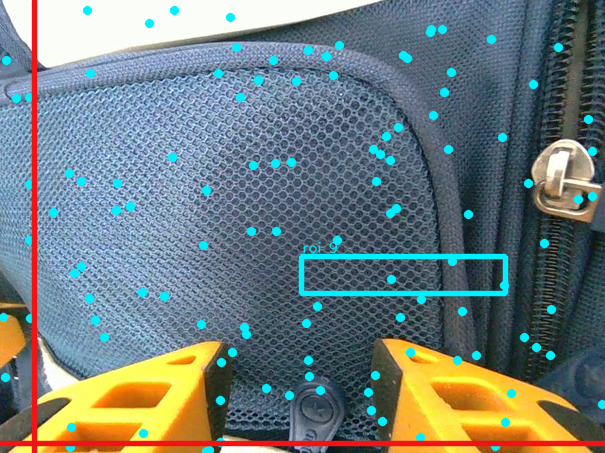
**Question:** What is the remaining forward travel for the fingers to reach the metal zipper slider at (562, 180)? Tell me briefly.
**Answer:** 2.3 cm along the approach axis.

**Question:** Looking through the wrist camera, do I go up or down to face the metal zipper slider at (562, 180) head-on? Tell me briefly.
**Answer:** Up from the camera's view.

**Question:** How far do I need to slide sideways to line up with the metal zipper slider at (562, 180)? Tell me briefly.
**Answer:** Maybe 6.7 cm to the right.

